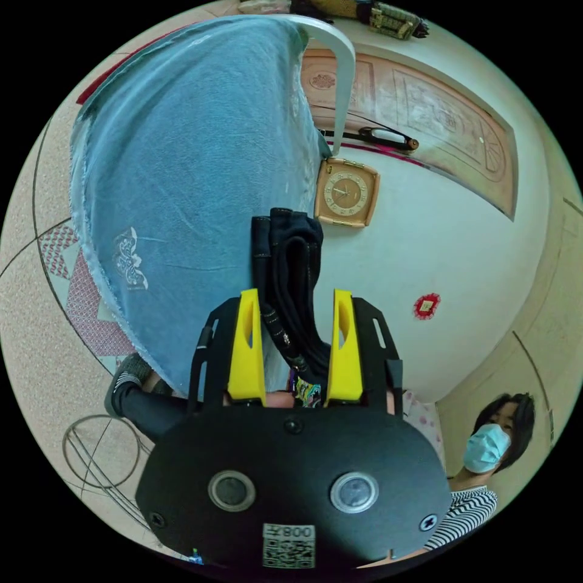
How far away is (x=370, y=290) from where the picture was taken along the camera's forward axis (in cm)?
170.8

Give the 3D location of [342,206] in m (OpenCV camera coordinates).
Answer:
(0.411, -0.775, 1.292)

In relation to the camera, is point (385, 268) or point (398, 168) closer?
point (398, 168)

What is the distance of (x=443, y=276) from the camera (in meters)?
1.435

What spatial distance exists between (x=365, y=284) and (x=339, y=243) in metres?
0.515

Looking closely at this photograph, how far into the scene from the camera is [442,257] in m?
1.342

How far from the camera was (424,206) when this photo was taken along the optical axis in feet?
3.833

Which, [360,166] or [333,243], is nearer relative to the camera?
[360,166]

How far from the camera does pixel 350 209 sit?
1300 millimetres

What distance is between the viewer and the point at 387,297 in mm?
1701

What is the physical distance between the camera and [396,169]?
3.512 ft

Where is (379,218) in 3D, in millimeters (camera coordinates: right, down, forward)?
(784, -716, 1341)

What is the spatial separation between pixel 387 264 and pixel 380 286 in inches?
9.72

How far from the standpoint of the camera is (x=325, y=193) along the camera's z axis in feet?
4.044

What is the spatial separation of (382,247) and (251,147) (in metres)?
1.605

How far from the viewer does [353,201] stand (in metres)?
1.263

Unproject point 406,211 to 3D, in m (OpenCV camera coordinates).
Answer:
(1.032, -0.791, 1.238)

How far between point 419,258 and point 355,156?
113.9 cm

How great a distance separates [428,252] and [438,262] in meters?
0.179

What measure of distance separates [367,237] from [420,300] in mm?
982
